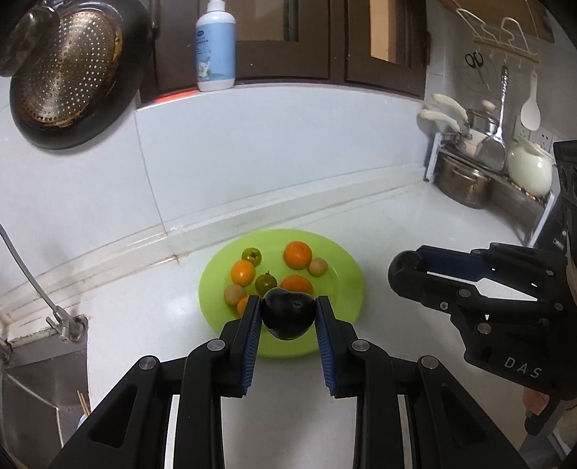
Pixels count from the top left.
The dark round fruit located at column 288, row 318 lies at a distance from the green plate located at column 347, row 285 of about 8.2 inches.
Going straight from point column 357, row 58 to point column 310, row 353 covers 22.5 inches.
The dark round fruit located at column 288, row 318 lies at roughly 4.2 inches from the camera.
From the viewpoint of this photo, the green plate located at column 347, row 285 is 11.6 inches away.
The camera sees point column 384, row 239 at a depth of 15.8 inches.
